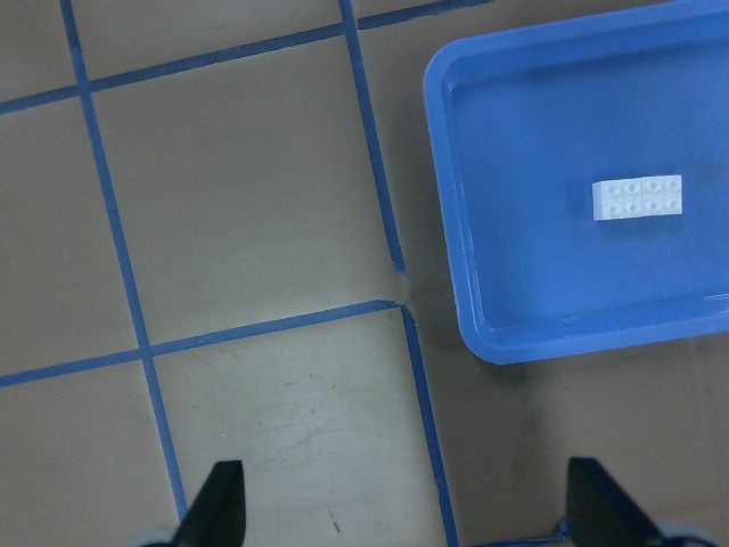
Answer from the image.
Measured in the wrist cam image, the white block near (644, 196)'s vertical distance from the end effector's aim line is nine centimetres up.
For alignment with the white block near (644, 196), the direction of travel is right.
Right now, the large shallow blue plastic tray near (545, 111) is thirty-seven centimetres from the gripper tips.
